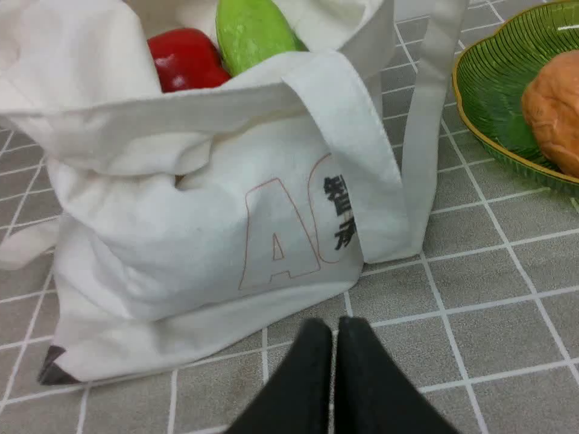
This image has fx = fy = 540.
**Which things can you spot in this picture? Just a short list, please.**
White cloth bag, red item, green item, green dish, round orange-brown item, dark gripper

**Point (392,134) or point (226,275): which one is farther away from the camera? Tell me briefly.**
Point (392,134) is deeper.

**What is the distance between the camera and point (177,103)? Tell me briefly.**
Around 19.4 cm.

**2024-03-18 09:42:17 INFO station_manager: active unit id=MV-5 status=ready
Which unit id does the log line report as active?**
The log line reports the active unit id as MV-5.

**I want to know how far point (34,84) is from the camera. Tell me briefly.**
Approximately 22.4 cm.

**the depth at the bag seen at (204,229)? Tell me briefly.**
The depth is 22.6 cm.

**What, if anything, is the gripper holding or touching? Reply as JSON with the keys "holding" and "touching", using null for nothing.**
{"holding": null, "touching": null}

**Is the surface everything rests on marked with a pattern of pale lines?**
Yes, it is.

